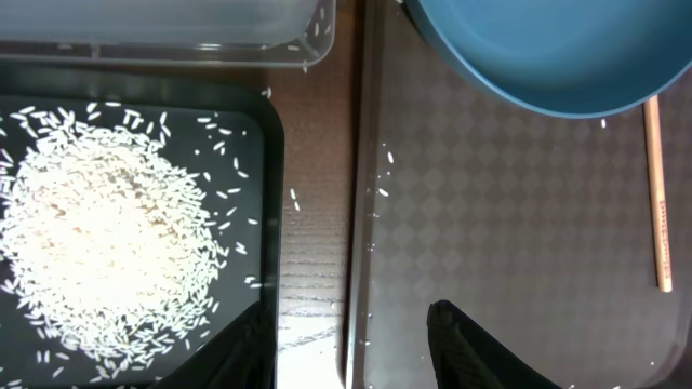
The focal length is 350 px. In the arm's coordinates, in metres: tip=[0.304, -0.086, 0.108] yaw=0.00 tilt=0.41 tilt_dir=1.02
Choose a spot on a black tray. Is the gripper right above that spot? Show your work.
Black tray: at (47, 88)
Where the gripper would land: (302, 229)
Offset right in the image ≈ -0.126 m
Offset up in the image ≈ 0.076 m
Image right, in the arm's axes = (cos(yaw), sin(yaw)) = (cos(0.00), sin(0.00)) = (1.000, 0.000)
Image up, in the arm's axes = (-sin(yaw), cos(yaw)) = (0.000, 1.000)
Move = offset right × image right + offset up × image up = -0.126 × (1.000, 0.000) + 0.076 × (0.000, 1.000) = (-0.126, 0.076) m
New position = tip + move = (0.304, -0.086) + (-0.126, 0.076) = (0.178, -0.010) m
Distance to move = √((-0.126)² + 0.076²) = 0.147 m
Lined up (within 0.02 m)? 0.147 ≥ 0.02, so no
